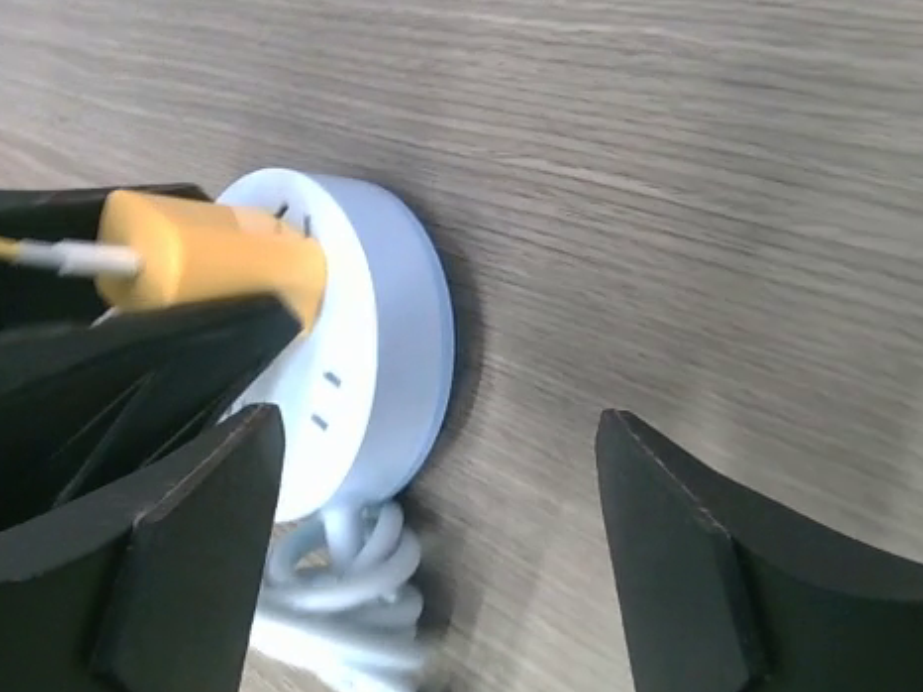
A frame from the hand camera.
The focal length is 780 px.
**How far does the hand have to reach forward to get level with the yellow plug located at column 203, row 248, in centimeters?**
4.5

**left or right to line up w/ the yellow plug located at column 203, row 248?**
left

